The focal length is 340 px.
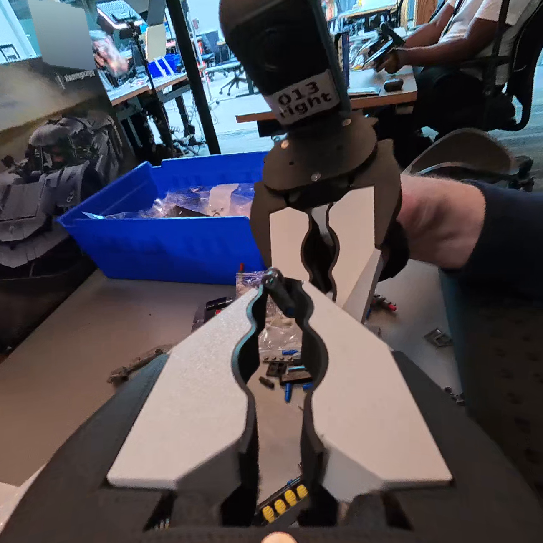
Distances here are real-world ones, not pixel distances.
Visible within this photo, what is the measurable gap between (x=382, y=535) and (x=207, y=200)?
56.0 centimetres

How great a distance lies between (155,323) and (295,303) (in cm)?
32.3

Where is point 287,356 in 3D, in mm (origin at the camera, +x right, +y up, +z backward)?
(16, -86, -322)

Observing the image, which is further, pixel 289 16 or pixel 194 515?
pixel 289 16

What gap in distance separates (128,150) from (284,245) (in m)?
0.556

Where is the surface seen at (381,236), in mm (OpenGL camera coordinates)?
(56, 16, -173)

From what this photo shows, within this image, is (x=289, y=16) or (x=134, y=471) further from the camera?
(x=289, y=16)

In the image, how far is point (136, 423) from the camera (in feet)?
0.230

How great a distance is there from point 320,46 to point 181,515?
0.201m

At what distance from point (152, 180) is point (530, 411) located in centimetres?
61.8

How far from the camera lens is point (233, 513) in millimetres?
202

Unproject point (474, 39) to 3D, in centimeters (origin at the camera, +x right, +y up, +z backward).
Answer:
(81.8, 91.1, -148.8)

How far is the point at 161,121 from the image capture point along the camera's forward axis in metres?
3.071

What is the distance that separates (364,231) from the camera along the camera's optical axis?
0.179 m

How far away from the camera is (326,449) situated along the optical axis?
6.3 centimetres

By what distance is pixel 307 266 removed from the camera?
0.605 ft

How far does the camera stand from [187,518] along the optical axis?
0.168 ft

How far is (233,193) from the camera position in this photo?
1.808 feet

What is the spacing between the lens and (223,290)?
1.449 feet

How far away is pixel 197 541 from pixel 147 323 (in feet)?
1.300
